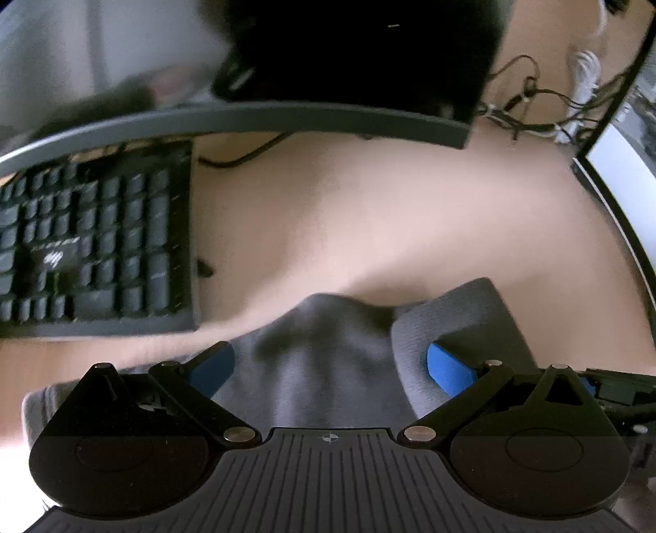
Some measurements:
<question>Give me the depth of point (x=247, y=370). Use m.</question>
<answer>approximately 0.165m</answer>
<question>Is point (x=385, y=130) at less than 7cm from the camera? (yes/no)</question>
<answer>no</answer>
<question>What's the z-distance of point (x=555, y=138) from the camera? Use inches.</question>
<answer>approximately 15.8in</answer>
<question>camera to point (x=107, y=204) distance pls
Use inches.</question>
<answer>approximately 6.4in</answer>
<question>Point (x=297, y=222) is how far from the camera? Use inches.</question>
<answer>approximately 9.3in</answer>
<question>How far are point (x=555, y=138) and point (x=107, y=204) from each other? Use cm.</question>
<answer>approximately 64.1cm</answer>
